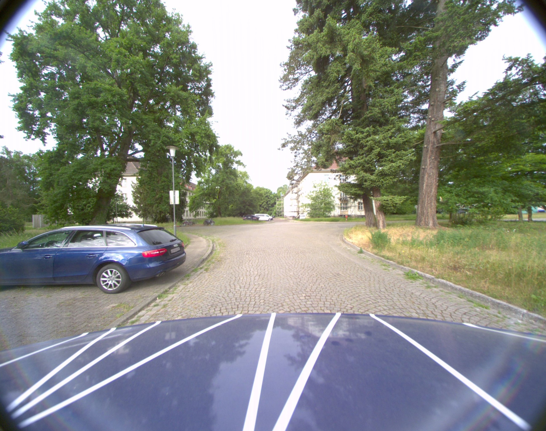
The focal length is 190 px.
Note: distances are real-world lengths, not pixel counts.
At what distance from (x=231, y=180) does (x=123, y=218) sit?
2900 centimetres

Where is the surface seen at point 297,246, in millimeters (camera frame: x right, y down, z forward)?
(1205, 1486, 10004)

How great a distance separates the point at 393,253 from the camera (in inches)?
275

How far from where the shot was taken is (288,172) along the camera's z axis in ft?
55.5

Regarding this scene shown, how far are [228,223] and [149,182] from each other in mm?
17411

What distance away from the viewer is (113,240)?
4234 millimetres

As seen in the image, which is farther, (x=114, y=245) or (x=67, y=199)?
(x=67, y=199)

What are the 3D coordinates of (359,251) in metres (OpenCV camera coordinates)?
(3.49, 1.38, 7.81)

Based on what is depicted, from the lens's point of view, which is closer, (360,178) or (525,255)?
(525,255)

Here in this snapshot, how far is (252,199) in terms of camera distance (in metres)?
67.6

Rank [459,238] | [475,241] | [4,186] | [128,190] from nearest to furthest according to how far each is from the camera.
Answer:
[475,241]
[459,238]
[128,190]
[4,186]

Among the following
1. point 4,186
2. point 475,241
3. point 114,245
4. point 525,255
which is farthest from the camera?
point 4,186

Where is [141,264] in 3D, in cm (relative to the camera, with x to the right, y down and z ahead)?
(-280, 99, 405)

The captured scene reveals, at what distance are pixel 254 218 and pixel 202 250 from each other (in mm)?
29897

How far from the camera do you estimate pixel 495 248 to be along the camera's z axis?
6.25 meters

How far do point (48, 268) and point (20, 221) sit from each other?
22.7 m

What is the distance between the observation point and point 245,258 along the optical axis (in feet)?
25.3

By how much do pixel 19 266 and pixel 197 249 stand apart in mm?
6075

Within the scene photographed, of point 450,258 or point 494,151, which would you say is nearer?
point 450,258

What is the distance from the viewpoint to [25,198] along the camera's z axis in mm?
54699

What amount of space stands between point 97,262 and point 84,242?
92 centimetres

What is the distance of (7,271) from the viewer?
3933mm

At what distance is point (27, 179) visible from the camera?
5927 cm
